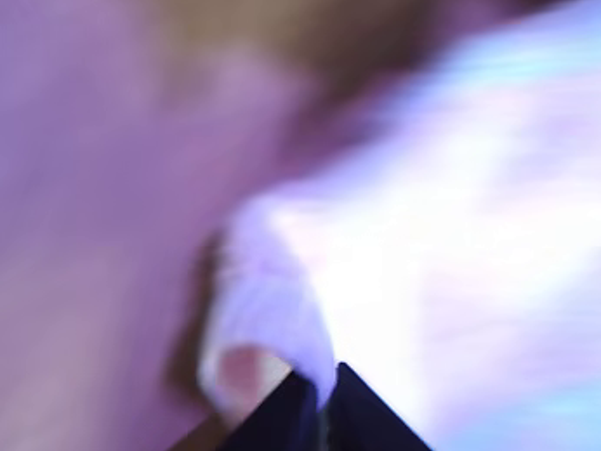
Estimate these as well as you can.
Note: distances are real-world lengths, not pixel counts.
[INFO] line length the spot at (131, 333) to the spot at (323, 283): 4.0 cm
[INFO] the spot at (308, 151) / the spot at (82, 150) distance: 5.0 cm
[INFO] camera depth of the spot at (584, 321): 20.1 cm
[INFO] viewer distance to the towel at (525, 219): 19.4 cm
[INFO] the spot at (190, 236) distance to camera: 15.6 cm
[INFO] lens-to-spot at (131, 333) distance: 14.8 cm
[INFO] point-to-point distance the towel at (525, 219)–the spot at (584, 321): 3.2 cm
[INFO] lens-to-spot at (82, 150) distance: 14.5 cm
